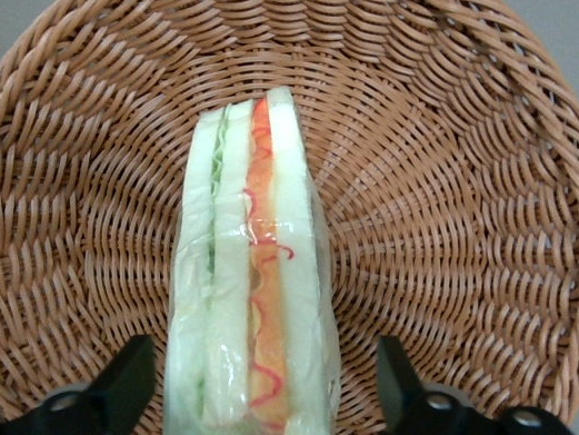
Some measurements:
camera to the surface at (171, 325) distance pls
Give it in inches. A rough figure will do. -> 5 in.
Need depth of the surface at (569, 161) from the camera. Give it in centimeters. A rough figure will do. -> 17 cm.
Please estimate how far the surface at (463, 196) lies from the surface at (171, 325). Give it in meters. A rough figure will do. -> 0.16 m.
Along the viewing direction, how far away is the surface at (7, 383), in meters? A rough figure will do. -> 0.21 m.
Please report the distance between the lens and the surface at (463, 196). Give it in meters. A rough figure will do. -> 0.22 m.
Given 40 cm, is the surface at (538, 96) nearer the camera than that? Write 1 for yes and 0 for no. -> 1
